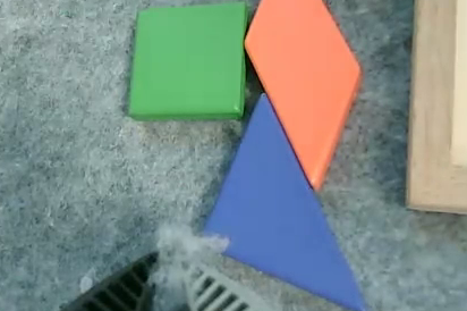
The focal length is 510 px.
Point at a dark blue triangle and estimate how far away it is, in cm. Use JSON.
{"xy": [277, 216], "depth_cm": 13.8}
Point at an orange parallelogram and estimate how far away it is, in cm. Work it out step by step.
Position in the image: (302, 78)
Edges: (262, 84), (348, 43)
Apparent span = √((348 − 262)² + (84 − 43)²) = 95 px
True span ≈ 2.5 cm
Distance = focal length × true span / apparent span = 510 × 2.5 / 95 = 13.4 cm
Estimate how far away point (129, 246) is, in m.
0.161
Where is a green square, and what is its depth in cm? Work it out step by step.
Position in the image: (188, 61)
Edges: (132, 61), (245, 61)
Apparent span = 245 − 132 = 113 px
True span ≈ 3.7 cm
Distance = focal length × true span / apparent span = 510 × 3.7 / 113 = 16.7 cm
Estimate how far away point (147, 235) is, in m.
0.160
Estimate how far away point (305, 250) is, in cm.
13.4
